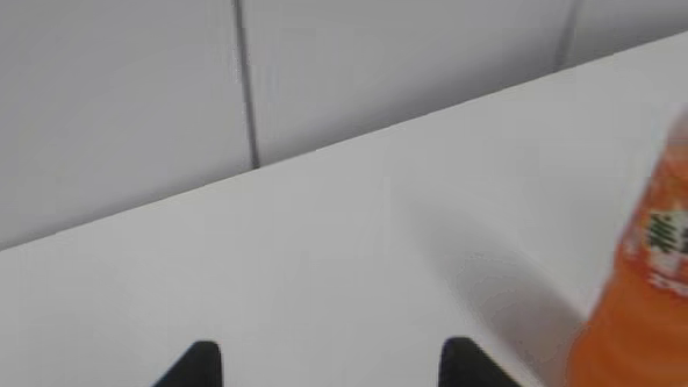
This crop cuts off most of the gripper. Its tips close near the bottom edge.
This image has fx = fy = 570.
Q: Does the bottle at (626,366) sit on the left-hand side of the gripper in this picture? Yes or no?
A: No.
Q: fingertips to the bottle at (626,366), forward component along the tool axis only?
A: 14.5 cm.
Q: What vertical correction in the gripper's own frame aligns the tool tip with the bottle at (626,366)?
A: Down by 10.0 cm.
